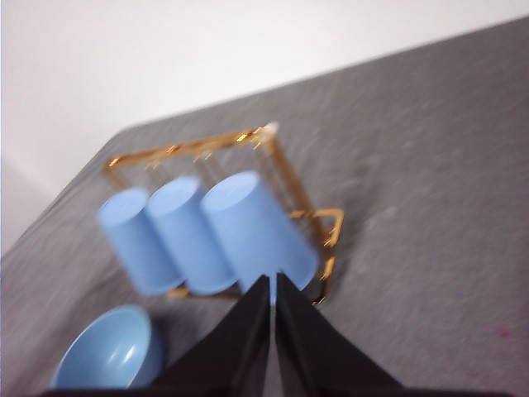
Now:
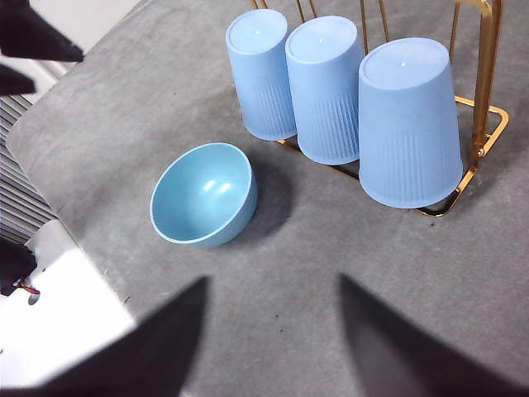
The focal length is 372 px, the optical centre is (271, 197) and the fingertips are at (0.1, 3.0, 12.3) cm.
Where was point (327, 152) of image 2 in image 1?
[213, 281]
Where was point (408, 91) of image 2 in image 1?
[239, 205]
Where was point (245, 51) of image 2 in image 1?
[117, 222]
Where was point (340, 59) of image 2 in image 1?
[191, 201]
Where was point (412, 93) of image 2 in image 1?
[243, 205]
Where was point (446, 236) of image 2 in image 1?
[332, 316]
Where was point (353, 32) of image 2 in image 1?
[196, 183]
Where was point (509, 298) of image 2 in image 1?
[395, 345]
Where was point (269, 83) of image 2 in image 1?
[145, 240]
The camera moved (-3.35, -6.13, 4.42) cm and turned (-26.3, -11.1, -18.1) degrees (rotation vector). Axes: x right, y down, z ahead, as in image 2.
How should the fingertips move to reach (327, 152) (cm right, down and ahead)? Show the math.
In image 1: (213, 281)
Lens distortion: small
Without the rotation = (213, 281) rotated by (26.3, 11.1, 18.1) degrees = (290, 99)
Parallax in y = 99 - 152 = -53 px
Pixels from centre = 99 - 197 = -98 px
Depth = (focal length * move down - pixels from centre * move ahead) / parallax = (372 * (-6.13) - (-98) * 4.42) / (-53) = (-2280.36 - (-433.16)) / (-53) = -1847.2 / (-53) = 34.9 cm
Right of the camera = (x - centre x) * depth / focal length = (327 - 271) * 34.9 / 372 = 5.3 cm
Down from the camera = (y - centre y) * depth / focal length = (152 - 197) * 34.9 / 372 = -4.2 cm
Offset = (right, down, depth) - fingertips = (5.3, -4.2, 34.9) - (0.1, 3.0, 12.3) = (5.2, -7.2, 22.6) cm
Between the fingers? no
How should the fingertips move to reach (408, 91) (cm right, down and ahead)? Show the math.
In image 1: (239, 205)
Lens distortion: small
Without the rotation = (239, 205) rotated by (26.3, 11.1, 18.1) degrees = (340, 26)
Parallax in x = 340 - 408 = -68 px
Pixels from centre = 340 - 271 = 69 px
Depth = (focal length * move right - pixels from centre * move ahead) / parallax = (372 * (-3.35) - 69 * 4.42) / (-68) = (-1246.2 - 304.98) / (-68) = -1551.18 / (-68) = 22.8 cm
Right of the camera = (x - centre x) * depth / focal length = (408 - 271) * 22.8 / 372 = 8.4 cm
Down from the camera = (y - centre y) * depth / focal length = (91 - 197) * 22.8 / 372 = -6.5 cm
Offset = (right, down, depth) - fingertips = (8.4, -6.5, 22.8) - (0.1, 3.0, 12.3) = (8.3, -9.5, 10.5) cm
Between the fingers? no
